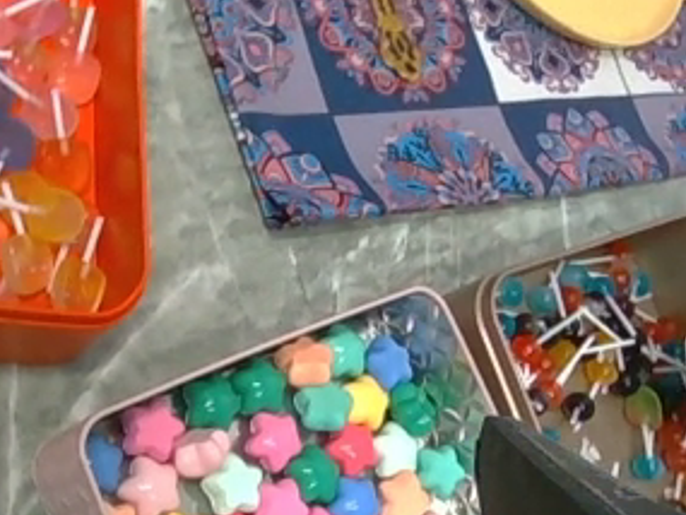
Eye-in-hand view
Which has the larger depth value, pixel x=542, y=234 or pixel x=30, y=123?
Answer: Pixel x=542, y=234
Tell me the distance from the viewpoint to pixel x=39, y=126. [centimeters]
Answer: 36.1 cm
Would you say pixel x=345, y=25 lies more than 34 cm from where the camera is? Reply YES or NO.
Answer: YES
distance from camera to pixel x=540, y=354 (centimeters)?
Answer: 47.2 cm
